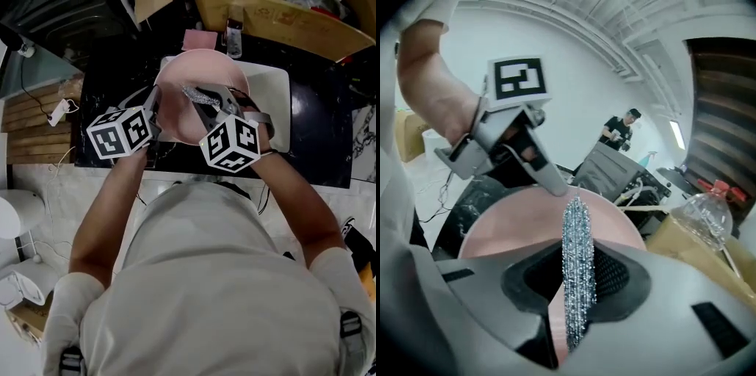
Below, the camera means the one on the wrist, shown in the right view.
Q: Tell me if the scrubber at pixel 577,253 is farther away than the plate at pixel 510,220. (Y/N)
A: N
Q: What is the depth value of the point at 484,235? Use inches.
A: The camera is 6 in from the point at 484,235.
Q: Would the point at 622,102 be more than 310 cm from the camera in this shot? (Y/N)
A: N
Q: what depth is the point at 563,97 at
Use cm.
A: Roughly 157 cm.
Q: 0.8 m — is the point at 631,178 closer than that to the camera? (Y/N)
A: Y
